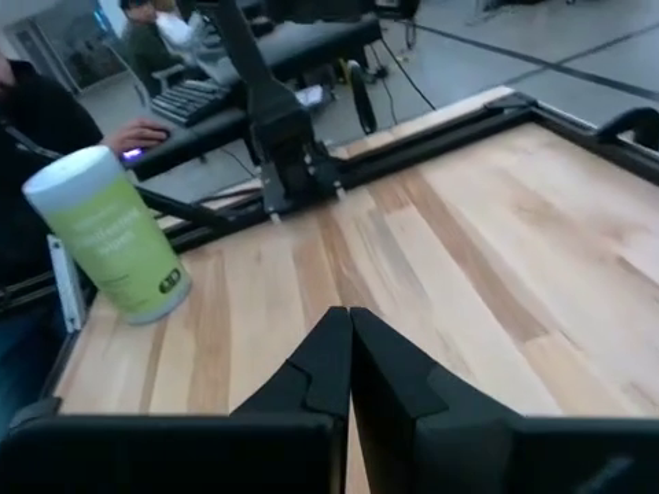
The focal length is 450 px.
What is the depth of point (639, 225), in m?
0.436
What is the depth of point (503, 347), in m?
0.378
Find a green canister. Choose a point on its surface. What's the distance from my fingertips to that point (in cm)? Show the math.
Where the fingertips would meet: pixel (349, 325), depth ≈ 10.9 cm
Green canister: pixel (81, 194), depth ≈ 49.2 cm
Forward = object depth − fingertip depth = 49.2 − 10.9 = 38.3 cm
Right of the fingertips ≈ -25.9 cm
Down from the fingertips ≈ -8.0 cm
Straight-line distance = √(forward² + right² + down²) = √(38.3² + (-25.9)² + (-8.0)²) = 46.9 cm
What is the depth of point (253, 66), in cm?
62.0
